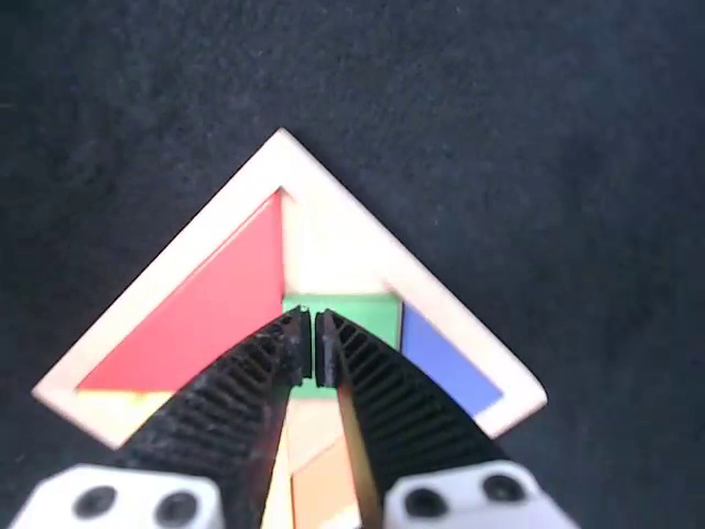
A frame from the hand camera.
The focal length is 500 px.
Seen from the camera, the red triangle located at [204, 320] lies at a depth of 0.161m.
The depth of the spot at [36, 513] is 0.071m.
From the lens, the spot at [598, 238] is about 0.152m away.
Seen from the camera, the spot at [413, 106] lies at a depth of 0.138m.
